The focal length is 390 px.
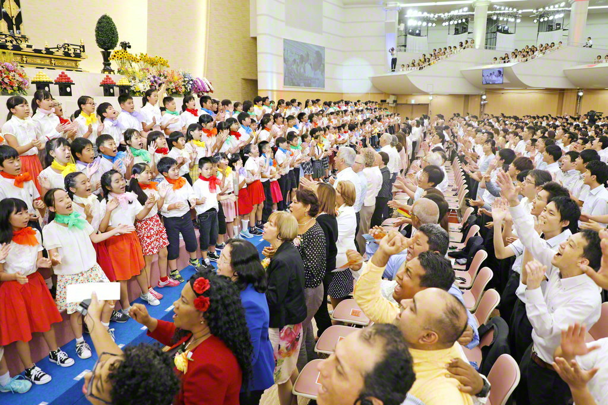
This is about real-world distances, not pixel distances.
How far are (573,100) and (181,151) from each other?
25.8m

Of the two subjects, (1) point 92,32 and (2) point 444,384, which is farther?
(1) point 92,32

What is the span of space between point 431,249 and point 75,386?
2785 millimetres

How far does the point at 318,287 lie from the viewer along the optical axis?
3.11 meters

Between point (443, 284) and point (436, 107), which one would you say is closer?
point (443, 284)

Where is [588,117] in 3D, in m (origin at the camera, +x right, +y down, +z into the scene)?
(12.32, -3.70, 16.84)

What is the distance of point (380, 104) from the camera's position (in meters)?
24.3

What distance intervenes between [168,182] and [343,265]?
85.5 inches

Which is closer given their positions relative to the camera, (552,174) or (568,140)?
(552,174)

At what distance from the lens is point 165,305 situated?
405 cm

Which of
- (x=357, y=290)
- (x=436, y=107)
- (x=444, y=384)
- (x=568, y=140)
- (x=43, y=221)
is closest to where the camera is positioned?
(x=444, y=384)

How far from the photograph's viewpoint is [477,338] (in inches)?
90.6

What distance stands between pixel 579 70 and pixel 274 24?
16.6m

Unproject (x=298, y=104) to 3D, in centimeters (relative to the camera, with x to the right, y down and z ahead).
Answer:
(-19, -333, 1315)

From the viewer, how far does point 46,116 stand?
4820 millimetres

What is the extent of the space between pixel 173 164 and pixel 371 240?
7.49 ft

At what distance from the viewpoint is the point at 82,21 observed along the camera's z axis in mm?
11750

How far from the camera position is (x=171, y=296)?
4.22 meters

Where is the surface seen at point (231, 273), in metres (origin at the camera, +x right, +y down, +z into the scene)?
(-0.42, 0.41, 2.26)

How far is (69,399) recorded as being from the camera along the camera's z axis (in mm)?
2863

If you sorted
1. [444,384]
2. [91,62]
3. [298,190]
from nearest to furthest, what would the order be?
[444,384]
[298,190]
[91,62]

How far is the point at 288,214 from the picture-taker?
277 cm

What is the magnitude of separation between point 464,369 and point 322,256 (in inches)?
63.3
